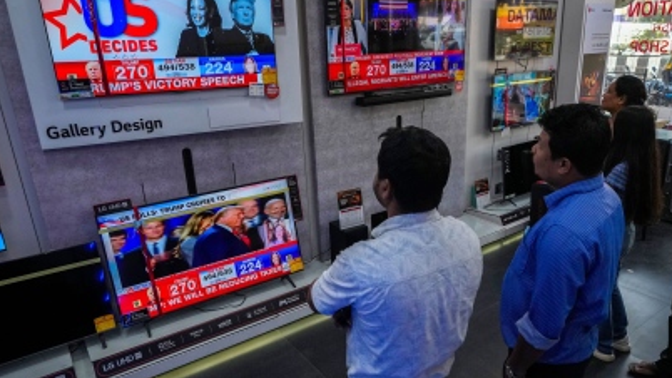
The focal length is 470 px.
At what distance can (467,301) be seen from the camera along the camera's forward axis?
1324 millimetres

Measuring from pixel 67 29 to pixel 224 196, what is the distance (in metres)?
1.19

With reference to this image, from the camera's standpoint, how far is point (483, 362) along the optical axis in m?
2.79

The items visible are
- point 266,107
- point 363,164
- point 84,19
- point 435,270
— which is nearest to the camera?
point 435,270

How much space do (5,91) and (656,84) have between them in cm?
854

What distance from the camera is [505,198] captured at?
4891 mm

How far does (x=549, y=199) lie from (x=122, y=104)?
2.39 meters

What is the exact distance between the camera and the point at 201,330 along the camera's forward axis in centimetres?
299

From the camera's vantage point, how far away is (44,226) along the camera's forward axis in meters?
2.87

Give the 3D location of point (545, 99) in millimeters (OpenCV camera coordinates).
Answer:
(2307, -975, 5045)

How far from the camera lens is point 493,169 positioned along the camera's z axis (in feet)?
16.2

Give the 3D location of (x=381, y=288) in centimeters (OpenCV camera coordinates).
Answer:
(12, 25, 118)

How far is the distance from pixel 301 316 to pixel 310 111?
4.96 ft

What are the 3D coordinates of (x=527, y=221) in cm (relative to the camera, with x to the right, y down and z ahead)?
(200, 34, 474)

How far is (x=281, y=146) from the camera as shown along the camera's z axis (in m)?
3.52

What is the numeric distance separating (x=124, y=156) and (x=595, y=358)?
3108 mm

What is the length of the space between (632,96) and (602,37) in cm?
316

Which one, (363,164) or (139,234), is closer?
(139,234)

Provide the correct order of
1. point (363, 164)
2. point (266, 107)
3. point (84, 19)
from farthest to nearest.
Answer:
point (363, 164)
point (266, 107)
point (84, 19)

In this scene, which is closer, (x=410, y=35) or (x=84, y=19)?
(x=84, y=19)

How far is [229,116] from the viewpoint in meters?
3.13

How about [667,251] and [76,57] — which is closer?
[76,57]

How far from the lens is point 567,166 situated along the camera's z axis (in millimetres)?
1351
